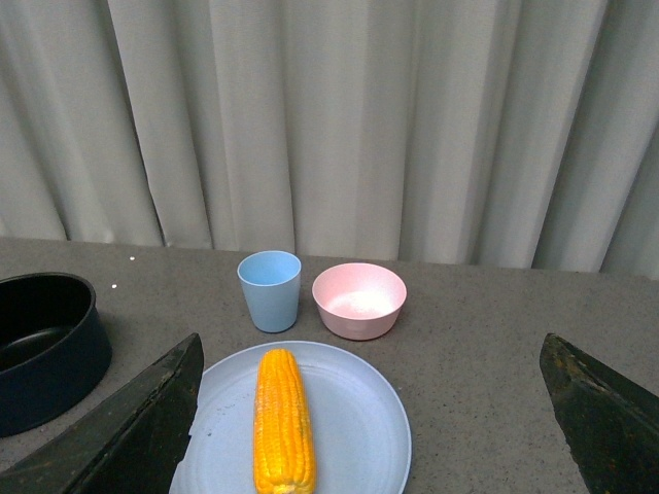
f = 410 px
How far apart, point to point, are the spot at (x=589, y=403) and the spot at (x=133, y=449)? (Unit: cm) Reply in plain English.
Somewhere around 8.7 cm.
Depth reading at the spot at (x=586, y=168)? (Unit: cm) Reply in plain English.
Maybe 58.1 cm.
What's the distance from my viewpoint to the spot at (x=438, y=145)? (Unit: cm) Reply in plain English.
The depth is 58.2 cm.
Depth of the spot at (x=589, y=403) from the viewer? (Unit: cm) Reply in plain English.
It's roughly 8.2 cm from the lens.
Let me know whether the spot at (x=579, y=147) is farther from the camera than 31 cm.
Yes
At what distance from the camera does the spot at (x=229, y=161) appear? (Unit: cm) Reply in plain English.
Maybe 59.0 cm.
